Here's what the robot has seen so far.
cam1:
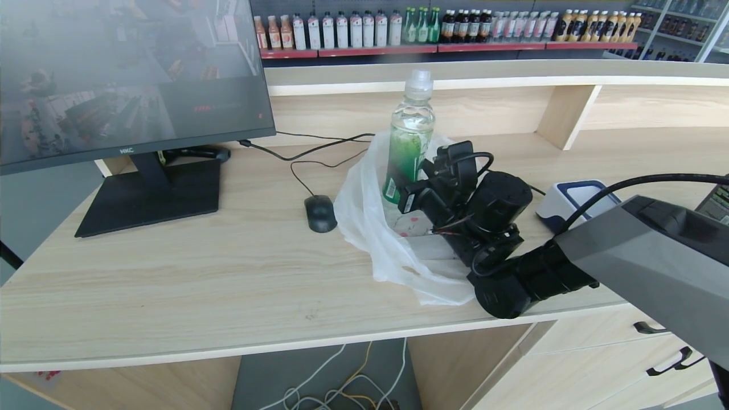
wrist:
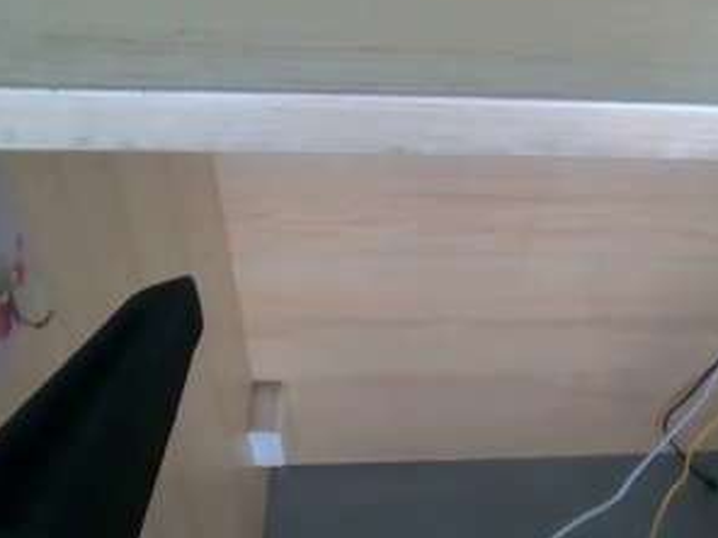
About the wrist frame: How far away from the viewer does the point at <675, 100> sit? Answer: About 22.5 cm
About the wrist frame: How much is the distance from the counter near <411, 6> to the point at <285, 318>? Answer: About 72.8 cm
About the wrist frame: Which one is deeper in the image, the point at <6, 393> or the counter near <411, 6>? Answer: The point at <6, 393>
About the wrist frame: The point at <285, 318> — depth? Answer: About 96.7 cm
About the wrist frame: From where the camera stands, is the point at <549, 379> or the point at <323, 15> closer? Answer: The point at <323, 15>
